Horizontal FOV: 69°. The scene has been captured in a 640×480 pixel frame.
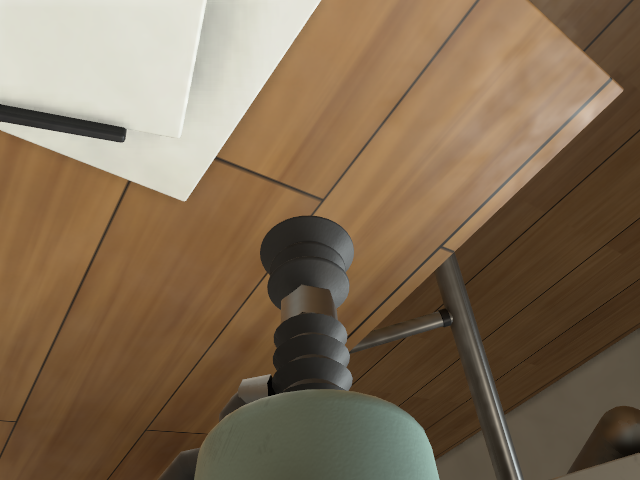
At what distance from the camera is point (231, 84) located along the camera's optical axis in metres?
0.270

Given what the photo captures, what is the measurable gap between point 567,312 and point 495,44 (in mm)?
2220

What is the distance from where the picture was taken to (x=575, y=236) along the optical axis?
178.9 cm

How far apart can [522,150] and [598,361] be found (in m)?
2.731

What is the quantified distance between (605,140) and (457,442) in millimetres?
2348

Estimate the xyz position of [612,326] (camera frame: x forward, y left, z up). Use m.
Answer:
(2.400, -1.498, -0.443)

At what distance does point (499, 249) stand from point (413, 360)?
2.420ft

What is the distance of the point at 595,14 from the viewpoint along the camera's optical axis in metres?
1.159

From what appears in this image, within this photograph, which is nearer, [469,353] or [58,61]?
[58,61]

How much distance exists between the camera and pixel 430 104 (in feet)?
1.031

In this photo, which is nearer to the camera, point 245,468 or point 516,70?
point 245,468

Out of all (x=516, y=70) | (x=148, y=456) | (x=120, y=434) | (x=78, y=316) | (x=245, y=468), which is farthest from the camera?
(x=148, y=456)

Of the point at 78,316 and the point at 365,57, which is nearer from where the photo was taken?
the point at 365,57

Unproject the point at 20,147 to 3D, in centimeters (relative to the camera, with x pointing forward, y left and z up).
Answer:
(27.5, 17.6, 5.4)

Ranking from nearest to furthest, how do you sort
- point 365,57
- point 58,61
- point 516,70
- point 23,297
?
point 58,61 < point 365,57 < point 516,70 < point 23,297

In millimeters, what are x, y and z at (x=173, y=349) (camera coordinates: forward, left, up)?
(443, 138, -103)

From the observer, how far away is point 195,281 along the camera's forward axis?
0.385 metres

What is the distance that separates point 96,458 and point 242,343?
10.59 inches

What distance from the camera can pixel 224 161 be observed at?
1.021 ft

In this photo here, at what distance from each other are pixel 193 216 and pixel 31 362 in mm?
218

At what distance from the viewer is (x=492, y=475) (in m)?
2.911

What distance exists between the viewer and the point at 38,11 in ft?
0.596

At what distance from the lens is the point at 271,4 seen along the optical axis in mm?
245
